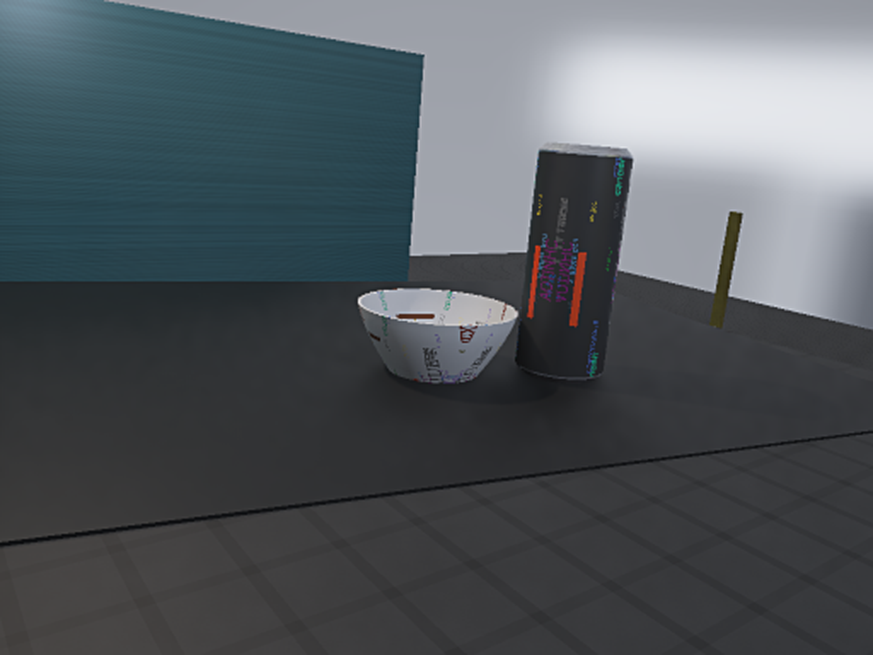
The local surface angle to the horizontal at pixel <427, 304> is 68 deg.
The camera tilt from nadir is 76 deg.
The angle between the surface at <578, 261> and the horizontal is 90 deg.
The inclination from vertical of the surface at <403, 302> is 21 deg.
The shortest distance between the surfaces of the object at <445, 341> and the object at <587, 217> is 0.5 centimeters.
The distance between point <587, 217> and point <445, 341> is 10.3 centimeters.
